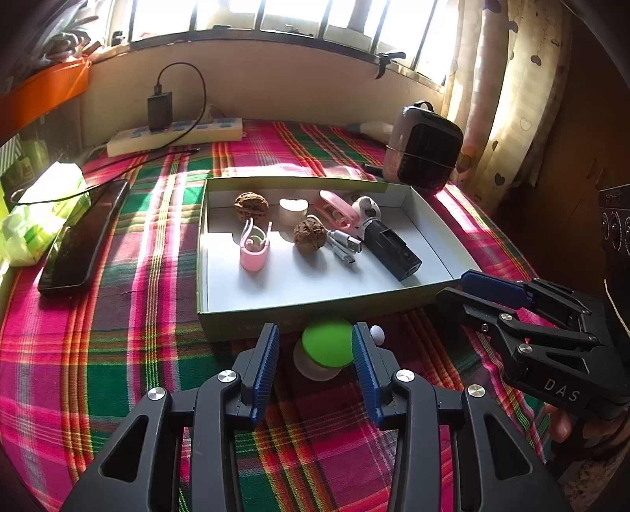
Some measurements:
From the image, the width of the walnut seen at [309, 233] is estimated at 0.029 metres.
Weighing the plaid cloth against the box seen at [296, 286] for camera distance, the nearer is the plaid cloth.
